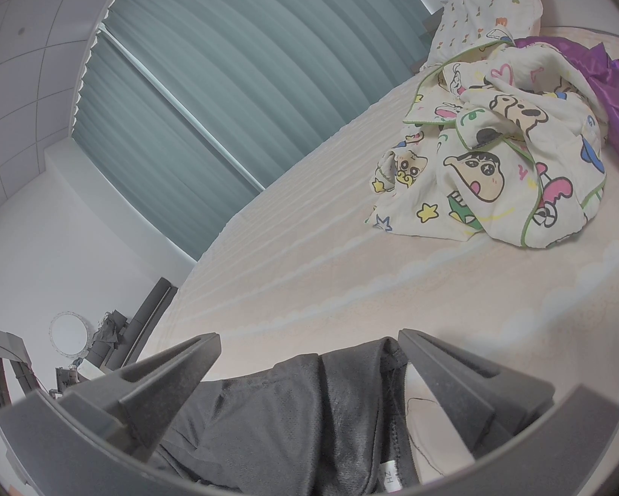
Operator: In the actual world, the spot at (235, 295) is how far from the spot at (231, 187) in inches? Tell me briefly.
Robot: About 59.1 inches apart.
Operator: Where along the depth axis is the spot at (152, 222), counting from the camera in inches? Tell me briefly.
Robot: Maybe 80.7 inches.
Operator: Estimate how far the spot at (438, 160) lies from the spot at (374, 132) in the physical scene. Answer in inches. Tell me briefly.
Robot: Best guess: 17.9 inches.
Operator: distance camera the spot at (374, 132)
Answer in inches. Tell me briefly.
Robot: The depth is 19.8 inches.
